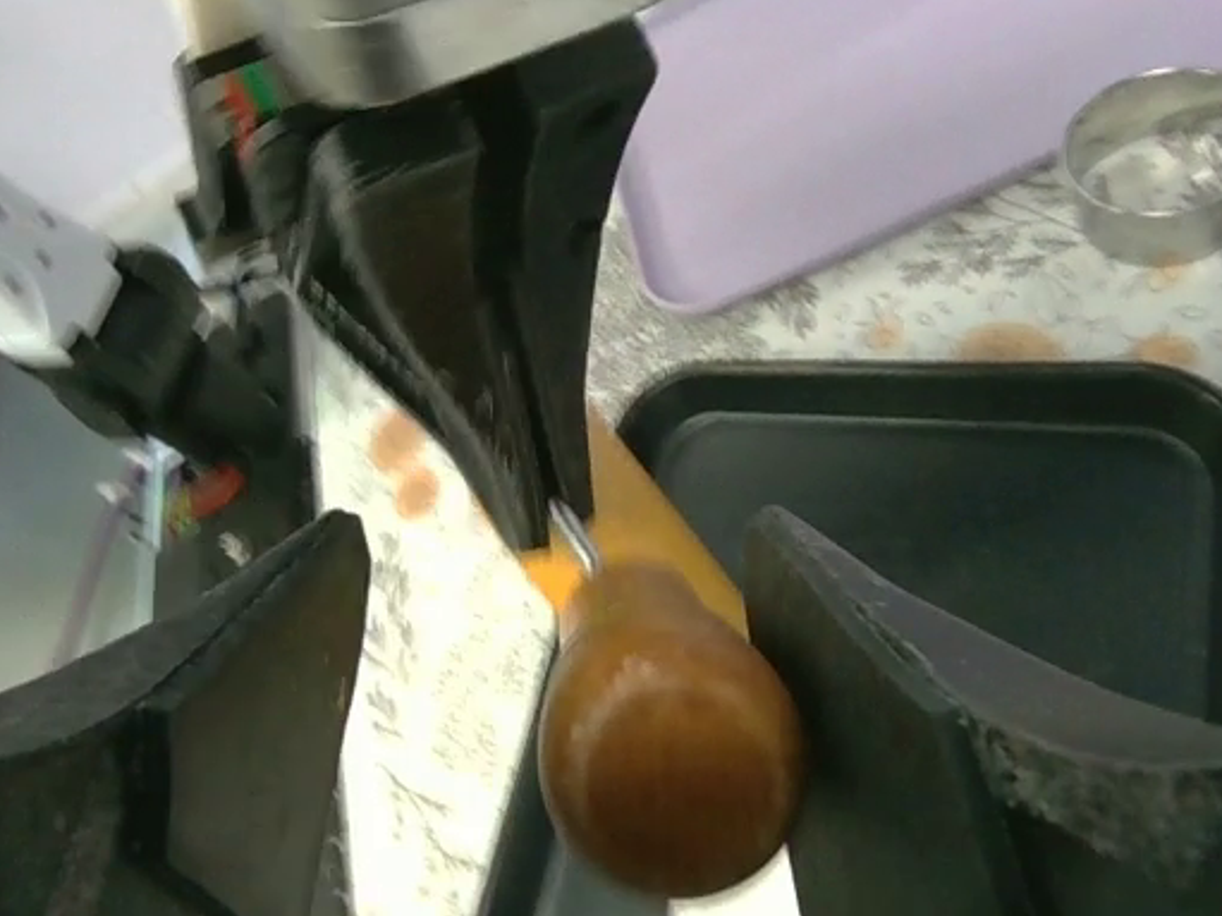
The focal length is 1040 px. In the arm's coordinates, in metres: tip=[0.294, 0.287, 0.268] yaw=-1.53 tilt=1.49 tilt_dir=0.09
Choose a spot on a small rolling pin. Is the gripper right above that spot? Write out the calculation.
Small rolling pin: pixel (666, 725)
Spot straight below the gripper: (959, 847)
Offset right in the image ≈ 0.026 m, after correcting for the viewing angle (in raw pixels, the point is left of the landing spot)
Offset up in the image ≈ -0.038 m, after correcting for the viewing angle (in raw pixels, the point is above the landing spot)
Image right, in the arm's axes = (cos(yaw), sin(yaw)) = (cos(-1.53), sin(-1.53)) = (0.041, -0.999)
Image up, in the arm's axes = (-sin(yaw), cos(yaw)) = (0.999, 0.041)
Move = offset right · image right + offset up · image up = 0.026 · (0.041, -0.999) + (-0.038) · (0.999, 0.041) = (-0.037, -0.028) m
Goal = tip + move = (0.294, 0.287) + (-0.037, -0.028) = (0.257, 0.259) m
Length of the move = √((-0.037)² + (-0.028)²) = 0.046 m
Lined up (within 0.02 m)? 0.046 ≥ 0.02, so no
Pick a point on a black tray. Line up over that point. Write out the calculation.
Black tray: pixel (1039, 491)
Spot straight below the gripper: (959, 847)
Offset right in the image ≈ 0.054 m
Offset up in the image ≈ 0.116 m
Image right, in the arm's axes = (cos(yaw), sin(yaw)) = (cos(-1.53), sin(-1.53)) = (0.041, -0.999)
Image up, in the arm's axes = (-sin(yaw), cos(yaw)) = (0.999, 0.041)
Move = offset right · image right + offset up · image up = 0.054 · (0.041, -0.999) + 0.116 · (0.999, 0.041) = (0.118, -0.049) m
Goal = tip + move = (0.294, 0.287) + (0.118, -0.049) = (0.412, 0.238) m
Length of the move = √(0.118² + (-0.049)²) = 0.128 m
Lined up before moving (within 0.02 m)? 0.128 ≥ 0.02, so no
